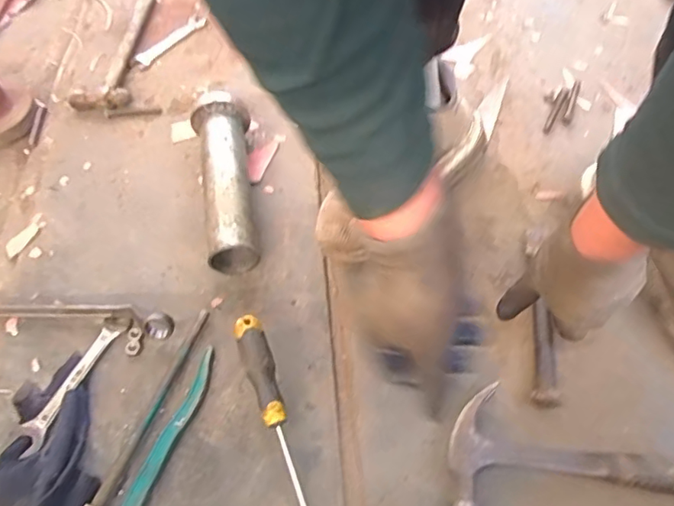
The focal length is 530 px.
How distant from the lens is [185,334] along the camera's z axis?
618 mm

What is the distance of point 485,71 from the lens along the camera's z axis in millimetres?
820

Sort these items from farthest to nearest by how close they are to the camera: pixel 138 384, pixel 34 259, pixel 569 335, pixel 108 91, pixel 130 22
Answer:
pixel 130 22, pixel 108 91, pixel 34 259, pixel 138 384, pixel 569 335

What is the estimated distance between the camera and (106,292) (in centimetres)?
66.9

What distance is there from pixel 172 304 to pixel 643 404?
1.748 feet

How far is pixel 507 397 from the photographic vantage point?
542 mm

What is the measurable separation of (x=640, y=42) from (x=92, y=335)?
88.8cm

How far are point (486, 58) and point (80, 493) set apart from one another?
31.09 inches

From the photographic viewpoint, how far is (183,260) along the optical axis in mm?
689

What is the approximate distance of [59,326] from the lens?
65.1 centimetres

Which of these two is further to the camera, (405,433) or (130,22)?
(130,22)

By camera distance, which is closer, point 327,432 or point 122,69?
point 327,432

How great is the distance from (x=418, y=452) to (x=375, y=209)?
303mm

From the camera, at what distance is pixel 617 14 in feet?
2.800

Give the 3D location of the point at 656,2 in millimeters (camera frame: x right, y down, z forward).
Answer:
(543, -426, 879)

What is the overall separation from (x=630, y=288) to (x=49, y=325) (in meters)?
0.634

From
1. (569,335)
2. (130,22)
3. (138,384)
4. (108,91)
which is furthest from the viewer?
(130,22)

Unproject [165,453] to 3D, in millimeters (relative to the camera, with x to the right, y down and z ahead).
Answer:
(-173, 203, 550)

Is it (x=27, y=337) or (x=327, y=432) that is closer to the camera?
(x=327, y=432)

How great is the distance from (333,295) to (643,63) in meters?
0.593

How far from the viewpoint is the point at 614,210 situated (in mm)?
341

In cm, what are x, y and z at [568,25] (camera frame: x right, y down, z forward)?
(37.7, -37.0, 85.0)

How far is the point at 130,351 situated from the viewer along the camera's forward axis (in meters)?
0.617
